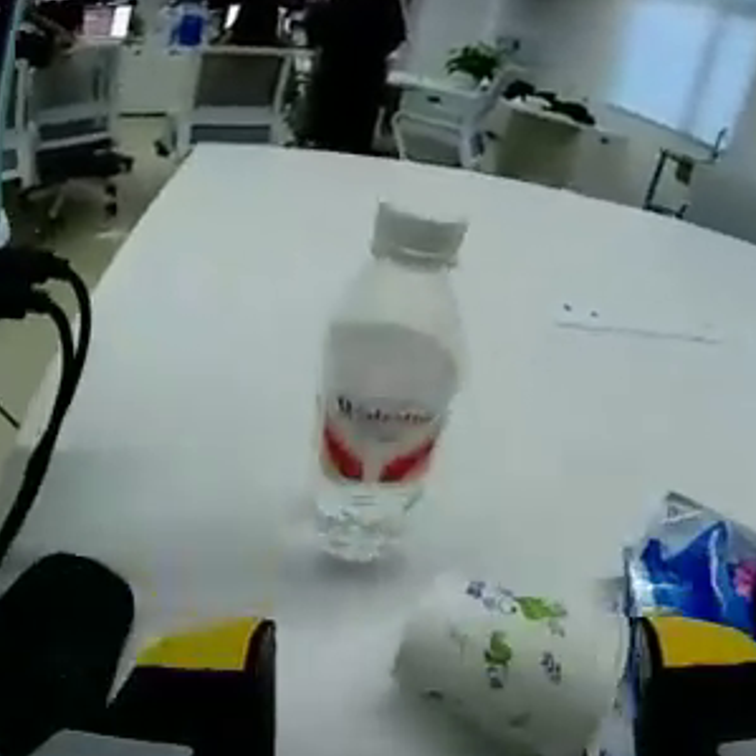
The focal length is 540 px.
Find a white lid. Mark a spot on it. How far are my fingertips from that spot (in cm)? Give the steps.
Where the fingertips would meet: pixel (444, 595), depth: about 12.4 cm
White lid: pixel (403, 236), depth: about 17.2 cm
Ahead = object depth - fingertip depth = 17.2 - 12.4 = 4.8 cm
Right of the fingertips: about -1.5 cm
Down from the fingertips: about -10.1 cm
Straight-line distance = sqrt(ahead^2 + right^2 + down^2) = sqrt(4.8^2 + (-1.5)^2 + (-10.1)^2) = 11.3 cm
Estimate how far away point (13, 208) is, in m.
1.876
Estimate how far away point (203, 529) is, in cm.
24.5
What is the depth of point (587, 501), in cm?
33.3
